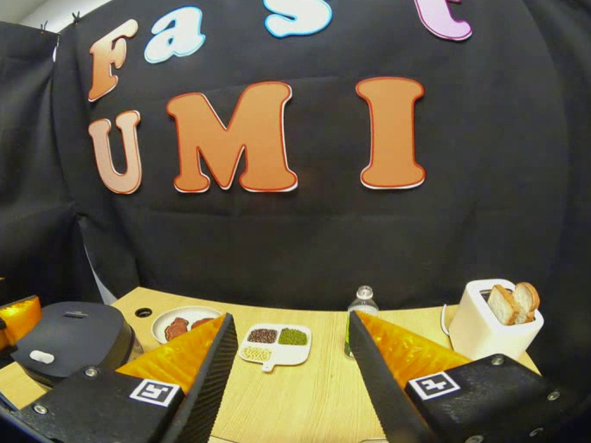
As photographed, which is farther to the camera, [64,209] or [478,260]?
[64,209]

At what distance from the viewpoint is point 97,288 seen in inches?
42.32

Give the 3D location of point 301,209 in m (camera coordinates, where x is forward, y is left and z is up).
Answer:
(0.730, -0.016, 0.034)

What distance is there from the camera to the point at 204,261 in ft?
2.71

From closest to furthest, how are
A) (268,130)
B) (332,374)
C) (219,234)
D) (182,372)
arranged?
(182,372), (332,374), (268,130), (219,234)

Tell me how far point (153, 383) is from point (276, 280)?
2.477 ft

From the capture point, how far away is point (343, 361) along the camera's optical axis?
0.54 meters

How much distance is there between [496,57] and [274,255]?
93.4 cm

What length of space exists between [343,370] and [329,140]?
60.2 centimetres

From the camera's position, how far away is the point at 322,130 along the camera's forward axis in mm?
651

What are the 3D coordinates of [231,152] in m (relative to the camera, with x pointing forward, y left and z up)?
(0.690, 0.165, 0.200)

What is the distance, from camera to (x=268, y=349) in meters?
0.58

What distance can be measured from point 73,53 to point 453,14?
1359 mm

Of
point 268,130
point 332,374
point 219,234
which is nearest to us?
point 332,374

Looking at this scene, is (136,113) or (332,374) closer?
(332,374)

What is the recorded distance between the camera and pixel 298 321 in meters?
0.71

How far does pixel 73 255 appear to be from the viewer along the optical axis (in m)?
0.97

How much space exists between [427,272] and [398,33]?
747 mm

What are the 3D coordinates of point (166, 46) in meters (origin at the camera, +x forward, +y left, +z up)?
(0.596, 0.375, 0.567)

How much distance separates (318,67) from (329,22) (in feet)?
0.51

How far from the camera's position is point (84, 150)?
81.0cm

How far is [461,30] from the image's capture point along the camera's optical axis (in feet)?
1.64

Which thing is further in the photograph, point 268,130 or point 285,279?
point 285,279
